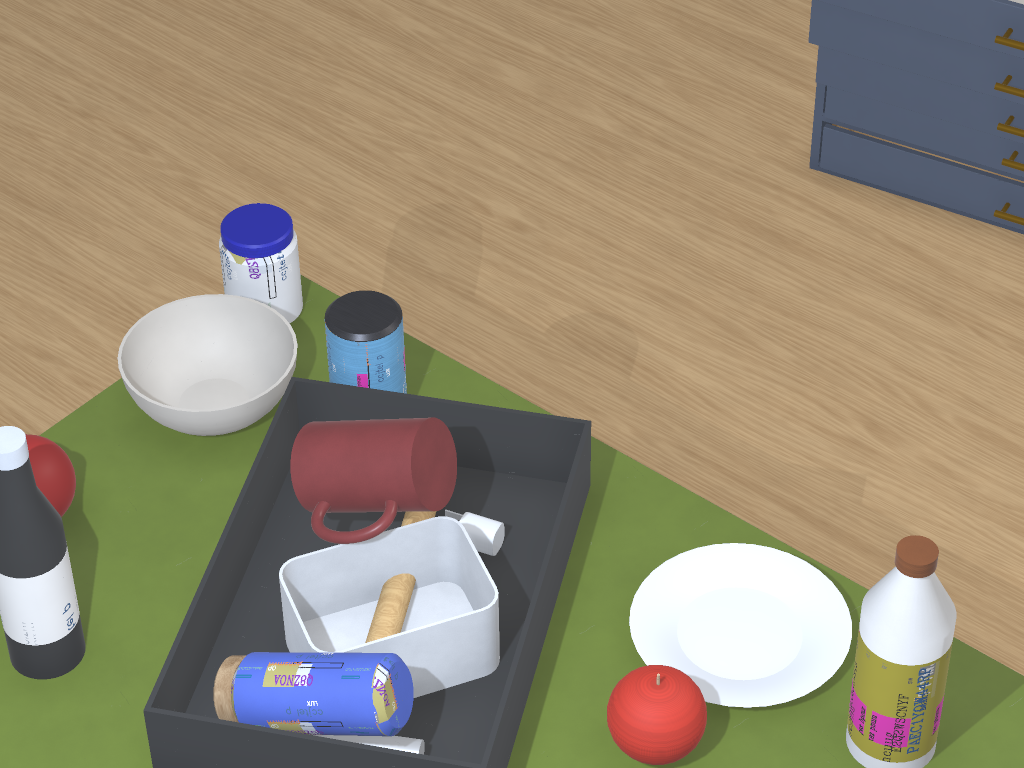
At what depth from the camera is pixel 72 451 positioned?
2.15 m

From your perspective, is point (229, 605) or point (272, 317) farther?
point (272, 317)

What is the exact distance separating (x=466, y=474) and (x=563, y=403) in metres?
1.47

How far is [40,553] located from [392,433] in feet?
0.94

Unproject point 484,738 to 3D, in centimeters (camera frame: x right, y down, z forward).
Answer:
(-2.1, 27.2, 189.6)

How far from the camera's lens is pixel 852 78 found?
376.2 cm

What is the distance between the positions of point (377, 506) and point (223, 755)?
24.0cm

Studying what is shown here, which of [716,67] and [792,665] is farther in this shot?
[716,67]

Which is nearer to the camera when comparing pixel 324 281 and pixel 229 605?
pixel 229 605

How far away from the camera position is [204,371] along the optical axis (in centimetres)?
221.2

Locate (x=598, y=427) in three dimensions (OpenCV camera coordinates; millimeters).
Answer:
(124, 62, 3540)

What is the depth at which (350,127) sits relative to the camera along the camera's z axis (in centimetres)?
409.0

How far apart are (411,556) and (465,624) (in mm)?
110

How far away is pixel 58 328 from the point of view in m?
3.72

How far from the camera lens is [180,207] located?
3934 mm

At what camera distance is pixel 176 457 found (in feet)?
7.01

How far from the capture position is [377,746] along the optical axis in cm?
179.9
